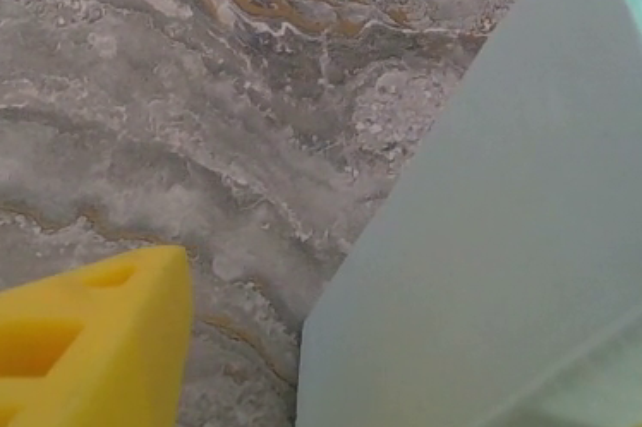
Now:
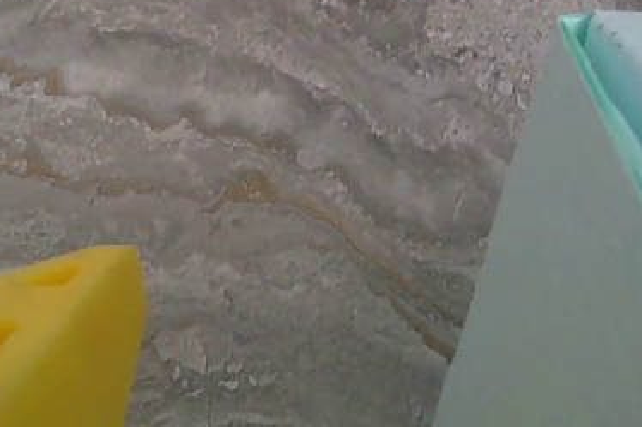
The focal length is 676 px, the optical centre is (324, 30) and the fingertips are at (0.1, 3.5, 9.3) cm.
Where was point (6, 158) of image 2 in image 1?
out of view
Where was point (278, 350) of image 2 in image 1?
out of view
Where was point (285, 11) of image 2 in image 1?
[204, 93]
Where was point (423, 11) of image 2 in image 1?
[351, 100]
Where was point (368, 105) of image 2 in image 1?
[292, 205]
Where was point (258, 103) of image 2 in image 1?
[170, 200]
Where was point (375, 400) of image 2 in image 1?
out of view
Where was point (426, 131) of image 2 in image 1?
[354, 235]
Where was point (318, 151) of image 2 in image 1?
[236, 258]
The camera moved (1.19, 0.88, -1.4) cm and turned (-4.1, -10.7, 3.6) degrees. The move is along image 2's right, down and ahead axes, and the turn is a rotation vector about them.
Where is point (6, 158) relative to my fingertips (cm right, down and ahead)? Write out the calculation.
In image 1: out of view, so can't triangulate
Estimated depth ≈ 14.4 cm
Right of the camera = (x − centre x) × depth ÷ focal length = (6 − 324) × 14.4 ÷ 676 = -6.8 cm
Down from the camera = (y − centre y) × depth ÷ focal length = (158 − 30) × 14.4 ÷ 676 = 2.7 cm
From the fingertips = (right, down, depth) − fingertips = (-6.8, 2.7, 14.4) − (0.1, 3.5, 9.3) = (-6.9, -0.8, 5.1) cm
Between the fingers? no
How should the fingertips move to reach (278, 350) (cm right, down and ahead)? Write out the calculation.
In image 1: out of view, so can't triangulate
Estimated depth ≈ 13.2 cm
Right of the camera = (x − centre x) × depth ÷ focal length = (278 − 324) × 13.2 ÷ 676 = -0.9 cm
Down from the camera = (y − centre y) × depth ÷ focal length = (350 − 30) × 13.2 ÷ 676 = 6.2 cm
From the fingertips = (right, down, depth) − fingertips = (-0.9, 6.2, 13.2) − (0.1, 3.5, 9.3) = (-1.0, 2.7, 3.9) cm
Between the fingers? no
